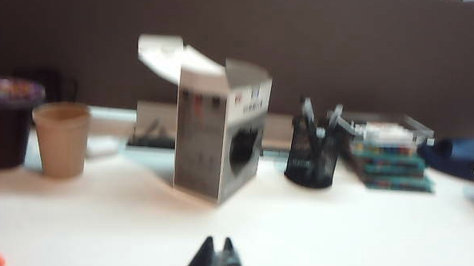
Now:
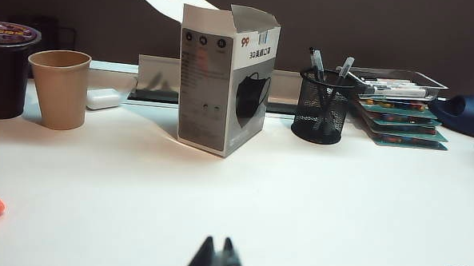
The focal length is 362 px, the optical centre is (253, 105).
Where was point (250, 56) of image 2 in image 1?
[243, 110]
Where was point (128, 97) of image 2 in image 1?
[126, 144]
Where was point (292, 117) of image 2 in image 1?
[285, 162]
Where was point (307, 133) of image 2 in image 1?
[300, 178]
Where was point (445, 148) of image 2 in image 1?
[433, 192]
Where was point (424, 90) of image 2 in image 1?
[411, 134]
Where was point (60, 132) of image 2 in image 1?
[60, 182]
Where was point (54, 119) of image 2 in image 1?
[55, 171]
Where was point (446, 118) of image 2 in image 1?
[434, 161]
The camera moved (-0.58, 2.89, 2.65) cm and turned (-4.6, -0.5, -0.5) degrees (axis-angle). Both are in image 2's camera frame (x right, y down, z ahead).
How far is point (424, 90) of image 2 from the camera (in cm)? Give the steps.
Same point in image 1: (411, 134)
Lens distortion: small
With the camera's turn undone = (411, 134) rotated by (4.6, 0.5, 0.5) degrees = (414, 106)
Disparity in y = 106 - 90 = 16 px
Pixels from centre = 106 - 105 = 1 px
Depth = (focal length · move down - pixels from centre · move ahead) / disparity = (362 · 2.89 - 1 · 2.65) / 16 = (1046.18 - 2.65) / 16 = 1043.53 / 16 = 65.2 cm
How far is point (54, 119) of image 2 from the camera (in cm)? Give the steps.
Same point in image 1: (55, 171)
Lens distortion: small
With the camera's turn undone = (55, 171) rotated by (4.6, 0.5, 0.5) degrees = (61, 139)
Disparity in y = 139 - 119 = 20 px
Pixels from centre = 139 - 105 = 34 px
Depth = (focal length · move down - pixels from centre · move ahead) / disparity = (362 · 2.89 - 34 · 2.65) / 20 = (1046.18 - 90.1) / 20 = 956.08 / 20 = 47.8 cm
